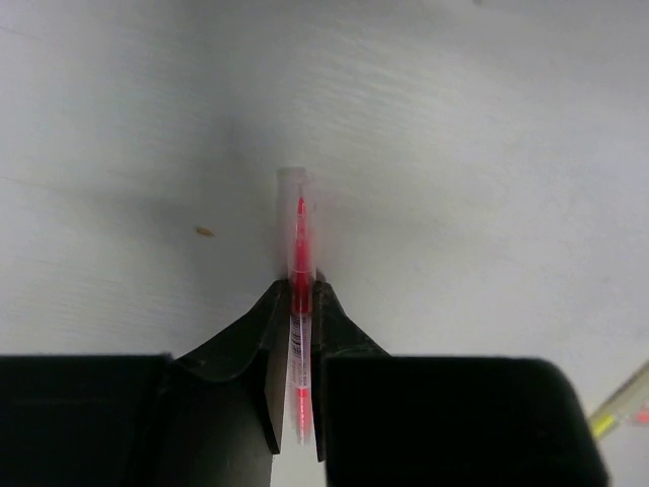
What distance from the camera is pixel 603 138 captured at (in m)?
0.124

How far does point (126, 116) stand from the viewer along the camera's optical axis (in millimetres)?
109

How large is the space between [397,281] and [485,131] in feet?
0.206

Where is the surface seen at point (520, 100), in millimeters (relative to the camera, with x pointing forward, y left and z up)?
(115, -59, 43)

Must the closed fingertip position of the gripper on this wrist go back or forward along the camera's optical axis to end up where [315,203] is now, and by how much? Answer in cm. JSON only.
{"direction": "back", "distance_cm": 1.9}

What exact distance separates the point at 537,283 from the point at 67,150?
6.87 inches

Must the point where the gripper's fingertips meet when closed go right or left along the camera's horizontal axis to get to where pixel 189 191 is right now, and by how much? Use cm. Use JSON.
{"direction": "left", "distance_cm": 3.5}

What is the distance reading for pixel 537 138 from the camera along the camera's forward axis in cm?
12.2

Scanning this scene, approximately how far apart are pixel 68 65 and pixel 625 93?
6.09 inches

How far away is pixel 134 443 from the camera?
3.0 cm

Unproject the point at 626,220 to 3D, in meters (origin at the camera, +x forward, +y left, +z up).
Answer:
(0.145, -0.114, 0.010)

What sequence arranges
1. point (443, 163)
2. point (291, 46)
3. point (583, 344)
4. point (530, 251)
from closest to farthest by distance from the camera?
1. point (291, 46)
2. point (443, 163)
3. point (530, 251)
4. point (583, 344)

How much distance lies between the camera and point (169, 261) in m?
0.141

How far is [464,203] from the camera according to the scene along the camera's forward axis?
0.135m

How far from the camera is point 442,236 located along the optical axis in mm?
143

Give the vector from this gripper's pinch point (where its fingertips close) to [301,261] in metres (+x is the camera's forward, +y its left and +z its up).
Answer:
(-0.007, 0.000, 0.012)

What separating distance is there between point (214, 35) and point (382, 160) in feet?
0.192

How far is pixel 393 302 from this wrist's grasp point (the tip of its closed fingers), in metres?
0.039

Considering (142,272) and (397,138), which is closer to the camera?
(397,138)

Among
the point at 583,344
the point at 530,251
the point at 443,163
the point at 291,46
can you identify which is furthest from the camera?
the point at 583,344

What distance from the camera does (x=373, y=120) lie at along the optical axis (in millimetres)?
115

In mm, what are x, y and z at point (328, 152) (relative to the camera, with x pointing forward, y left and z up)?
(120, -3, 29)

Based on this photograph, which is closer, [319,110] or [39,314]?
[319,110]

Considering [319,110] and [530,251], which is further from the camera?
[530,251]

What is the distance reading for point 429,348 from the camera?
0.597 ft

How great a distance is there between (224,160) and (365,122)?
0.043 meters
